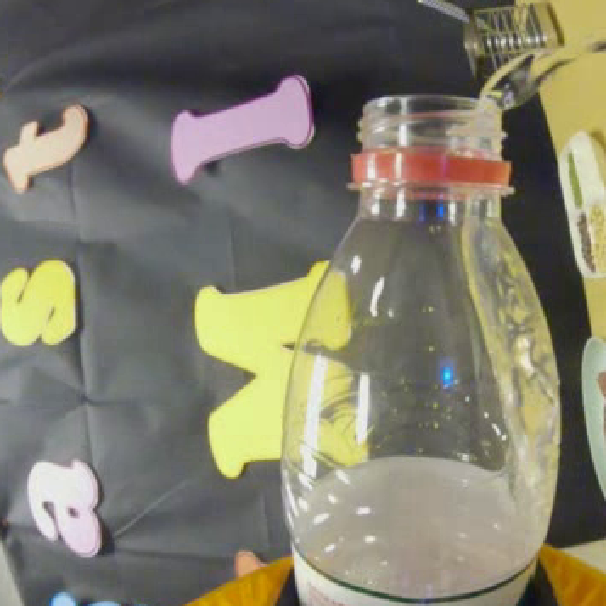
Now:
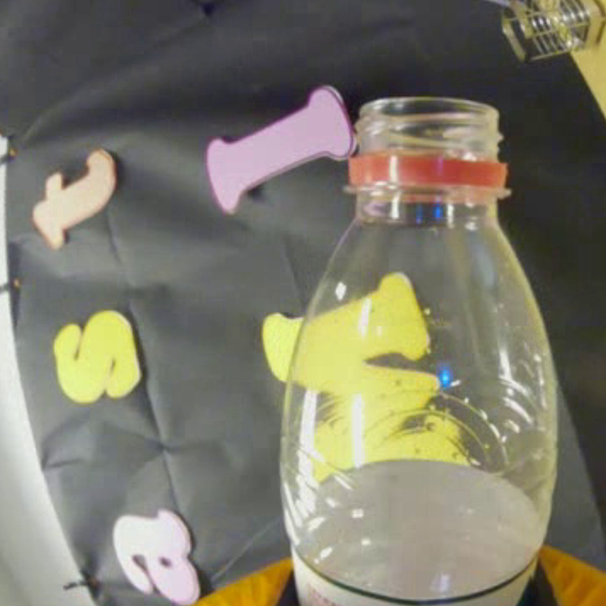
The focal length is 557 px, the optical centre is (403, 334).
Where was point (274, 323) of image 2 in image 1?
[208, 295]
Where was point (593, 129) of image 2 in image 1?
[538, 153]
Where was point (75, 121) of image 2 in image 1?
[59, 74]
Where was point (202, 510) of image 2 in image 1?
[114, 465]
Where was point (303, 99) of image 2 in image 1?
[273, 84]
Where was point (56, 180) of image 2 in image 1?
[32, 128]
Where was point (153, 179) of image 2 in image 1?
[120, 140]
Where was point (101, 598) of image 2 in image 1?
[8, 540]
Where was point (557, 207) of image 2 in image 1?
hidden
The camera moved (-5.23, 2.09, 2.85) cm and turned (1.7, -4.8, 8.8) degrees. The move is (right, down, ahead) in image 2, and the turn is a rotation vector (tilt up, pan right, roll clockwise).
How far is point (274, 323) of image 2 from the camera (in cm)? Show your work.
In image 1: (208, 295)
Lens distortion: too large to triangulate
Estimated depth ≈ 91.2 cm
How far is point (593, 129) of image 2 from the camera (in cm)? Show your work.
In image 1: (538, 153)
Lens distortion: too large to triangulate
Estimated depth ≈ 72.4 cm
